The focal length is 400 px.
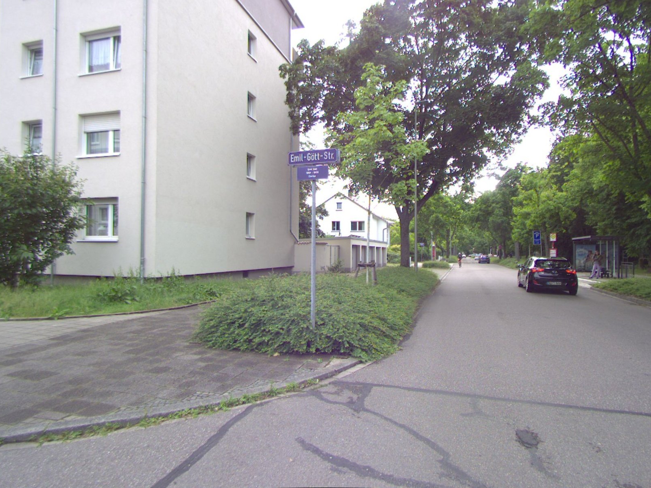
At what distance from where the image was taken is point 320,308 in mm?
6470

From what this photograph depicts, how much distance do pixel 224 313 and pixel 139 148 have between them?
8.71 metres

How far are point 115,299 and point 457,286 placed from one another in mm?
13766

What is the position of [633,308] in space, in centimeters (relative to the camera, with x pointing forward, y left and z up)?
(1152, -888, -179)

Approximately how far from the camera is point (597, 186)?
31021 millimetres

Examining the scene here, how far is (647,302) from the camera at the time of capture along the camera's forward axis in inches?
506

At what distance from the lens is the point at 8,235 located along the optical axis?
10199 mm

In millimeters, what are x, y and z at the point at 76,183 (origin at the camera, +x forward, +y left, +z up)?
(13733, 8495, 1984)

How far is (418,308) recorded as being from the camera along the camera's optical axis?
36.4 feet

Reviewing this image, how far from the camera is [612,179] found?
16708 millimetres

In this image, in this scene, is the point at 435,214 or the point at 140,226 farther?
the point at 435,214

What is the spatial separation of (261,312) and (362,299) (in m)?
2.28

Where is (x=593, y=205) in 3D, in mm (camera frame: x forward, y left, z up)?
(31828, -21347, 2907)

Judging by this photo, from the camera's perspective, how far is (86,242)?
44.6 ft

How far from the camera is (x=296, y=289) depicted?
731cm

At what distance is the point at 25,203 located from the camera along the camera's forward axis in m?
10.3

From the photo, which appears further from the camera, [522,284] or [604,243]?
[604,243]

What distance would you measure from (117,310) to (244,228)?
1038 centimetres

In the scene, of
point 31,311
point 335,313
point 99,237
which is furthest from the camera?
point 99,237

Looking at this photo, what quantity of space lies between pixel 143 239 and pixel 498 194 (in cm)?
5239

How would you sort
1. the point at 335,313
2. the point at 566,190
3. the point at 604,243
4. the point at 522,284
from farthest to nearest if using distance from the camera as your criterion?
the point at 566,190, the point at 604,243, the point at 522,284, the point at 335,313

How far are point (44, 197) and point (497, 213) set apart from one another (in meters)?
54.0
